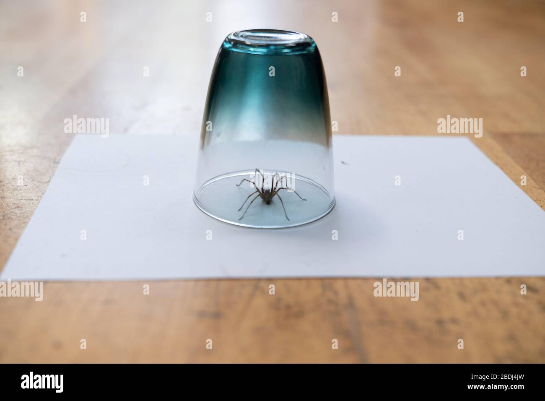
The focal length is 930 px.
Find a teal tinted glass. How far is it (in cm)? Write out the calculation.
Position in the image: (265, 132)
Edges: (263, 227), (270, 29)
Span in the image = sqrt((270 - 263)^2 + (227 - 29)^2) = 198 px
Physical span ≈ 11.6 cm
Depth = focal length * physical span / span in the image = 930 * 11.6 / 198 = 54.5 cm
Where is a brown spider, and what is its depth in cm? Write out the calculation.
Position in the image: (266, 192)
Edges: (248, 195), (294, 190)
Span in the image = sqrt((294 - 248)^2 + (195 - 190)^2) = 46 px
Physical span ≈ 2.7 cm
Depth = focal length * physical span / span in the image = 930 * 2.7 / 46 = 54.6 cm
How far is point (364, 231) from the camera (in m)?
0.529
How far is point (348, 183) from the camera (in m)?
0.596
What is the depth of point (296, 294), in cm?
47.0
